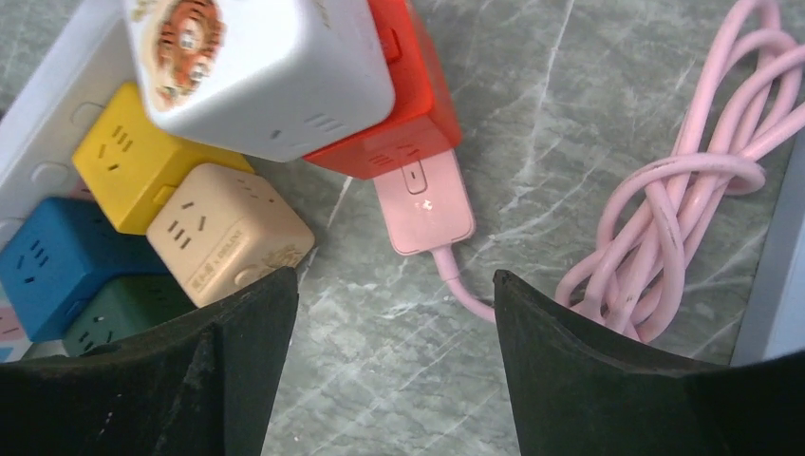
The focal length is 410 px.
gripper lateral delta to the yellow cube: 5 inches to the left
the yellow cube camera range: 8 inches
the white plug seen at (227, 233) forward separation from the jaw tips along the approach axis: 2 inches
